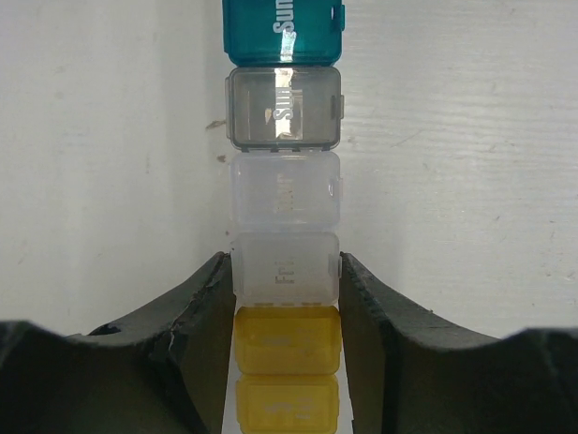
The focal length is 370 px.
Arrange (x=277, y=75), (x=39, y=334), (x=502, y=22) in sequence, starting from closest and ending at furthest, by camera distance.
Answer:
(x=39, y=334), (x=277, y=75), (x=502, y=22)

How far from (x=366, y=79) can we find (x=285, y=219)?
3.09 inches

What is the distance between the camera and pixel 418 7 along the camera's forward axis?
16.1cm

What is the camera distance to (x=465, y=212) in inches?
6.54

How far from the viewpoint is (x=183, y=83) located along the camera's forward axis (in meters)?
0.172

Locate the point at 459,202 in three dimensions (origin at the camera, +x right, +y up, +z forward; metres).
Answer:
(0.077, 0.006, 0.166)

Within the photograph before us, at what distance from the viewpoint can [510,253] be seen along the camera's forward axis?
6.53 inches

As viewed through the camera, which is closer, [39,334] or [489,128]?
[39,334]

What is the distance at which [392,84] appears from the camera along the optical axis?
0.164 meters

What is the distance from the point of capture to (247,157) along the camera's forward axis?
132 mm

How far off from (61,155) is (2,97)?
0.041 metres

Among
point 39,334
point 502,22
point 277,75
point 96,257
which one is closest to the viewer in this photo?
point 39,334

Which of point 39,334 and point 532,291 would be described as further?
point 532,291

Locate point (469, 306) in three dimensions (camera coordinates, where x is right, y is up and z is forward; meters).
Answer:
(0.084, -0.041, 0.169)

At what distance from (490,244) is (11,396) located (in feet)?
0.580

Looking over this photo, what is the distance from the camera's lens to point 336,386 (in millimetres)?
141

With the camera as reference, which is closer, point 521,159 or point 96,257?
point 521,159

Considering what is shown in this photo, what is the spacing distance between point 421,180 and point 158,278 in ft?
0.438

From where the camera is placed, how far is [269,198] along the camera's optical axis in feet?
0.441

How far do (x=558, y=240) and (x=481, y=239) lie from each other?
0.034 metres

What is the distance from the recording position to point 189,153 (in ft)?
0.571

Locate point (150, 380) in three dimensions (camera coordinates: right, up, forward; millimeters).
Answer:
(-22, -26, 59)

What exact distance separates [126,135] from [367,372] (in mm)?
151
